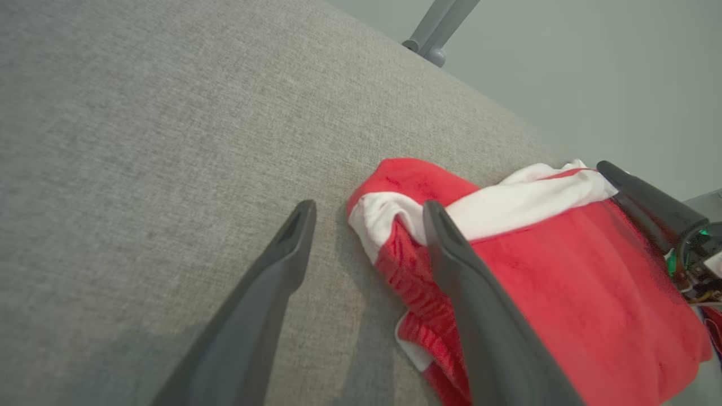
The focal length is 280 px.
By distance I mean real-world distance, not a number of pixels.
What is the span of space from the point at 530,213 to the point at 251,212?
14.9 cm

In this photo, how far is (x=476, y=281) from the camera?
70 millimetres

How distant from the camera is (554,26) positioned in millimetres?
476

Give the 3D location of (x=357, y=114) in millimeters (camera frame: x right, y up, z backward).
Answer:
(-3, 45, -164)

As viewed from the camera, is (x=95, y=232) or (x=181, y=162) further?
(x=181, y=162)

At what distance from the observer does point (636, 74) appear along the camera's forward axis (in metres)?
0.512

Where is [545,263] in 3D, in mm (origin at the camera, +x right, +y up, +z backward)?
(99, -40, -147)

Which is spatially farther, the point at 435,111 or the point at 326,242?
the point at 435,111

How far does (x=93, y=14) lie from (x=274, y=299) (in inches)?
6.27

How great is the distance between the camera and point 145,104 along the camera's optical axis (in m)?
0.111

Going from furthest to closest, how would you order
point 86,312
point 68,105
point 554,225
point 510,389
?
1. point 554,225
2. point 68,105
3. point 86,312
4. point 510,389

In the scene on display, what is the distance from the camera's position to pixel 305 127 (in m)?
0.142

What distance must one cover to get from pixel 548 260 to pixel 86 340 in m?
0.199

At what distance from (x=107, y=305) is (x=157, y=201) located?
0.121 ft

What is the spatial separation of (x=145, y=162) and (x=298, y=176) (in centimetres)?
5.9

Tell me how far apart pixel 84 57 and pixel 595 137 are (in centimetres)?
87.0

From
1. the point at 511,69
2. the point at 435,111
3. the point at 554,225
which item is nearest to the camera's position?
the point at 554,225

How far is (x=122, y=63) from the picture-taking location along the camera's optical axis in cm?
11.5

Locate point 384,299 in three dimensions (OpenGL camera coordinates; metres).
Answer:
(0.010, -0.048, -0.119)

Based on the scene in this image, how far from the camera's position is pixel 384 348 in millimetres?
110

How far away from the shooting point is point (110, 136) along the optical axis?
0.100 metres

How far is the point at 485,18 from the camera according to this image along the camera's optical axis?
0.489m

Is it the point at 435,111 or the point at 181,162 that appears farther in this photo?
the point at 435,111
